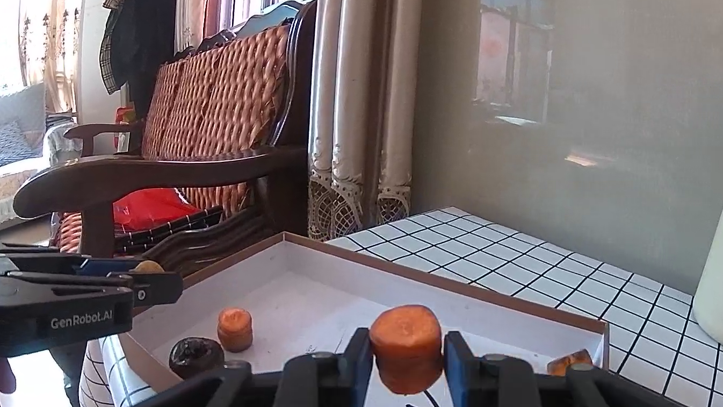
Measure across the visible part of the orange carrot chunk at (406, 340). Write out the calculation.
True size ~ 3.2 cm
Endpoints: (400, 306), (417, 393)
Size in pixels = sqrt((417 - 400)**2 + (393 - 306)**2) = 89 px
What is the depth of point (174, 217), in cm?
80.9
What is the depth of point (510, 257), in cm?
51.2
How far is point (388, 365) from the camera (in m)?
0.132
